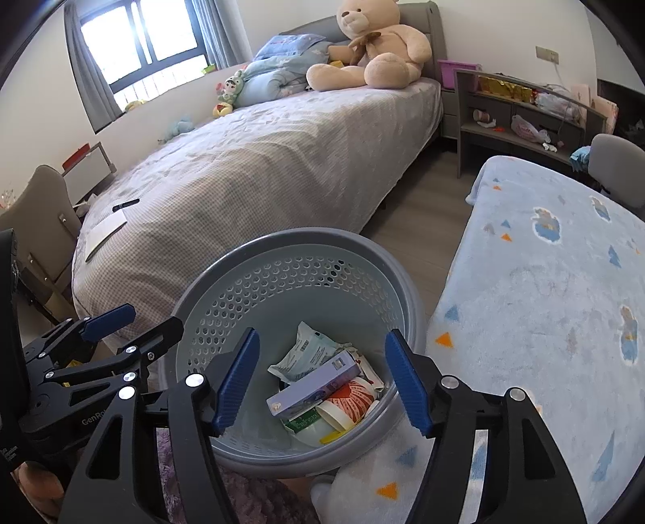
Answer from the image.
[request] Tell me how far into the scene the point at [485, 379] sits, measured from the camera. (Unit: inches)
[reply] Roughly 6.2 in.
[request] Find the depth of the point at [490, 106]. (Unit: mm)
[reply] Maybe 932 mm.
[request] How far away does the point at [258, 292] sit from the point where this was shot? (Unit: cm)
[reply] Depth: 33.9 cm.
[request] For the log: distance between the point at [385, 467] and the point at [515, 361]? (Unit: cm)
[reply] Close to 14.0 cm.
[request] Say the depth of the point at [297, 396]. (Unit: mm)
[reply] Depth: 333 mm.
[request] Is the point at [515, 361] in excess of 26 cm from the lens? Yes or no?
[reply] no
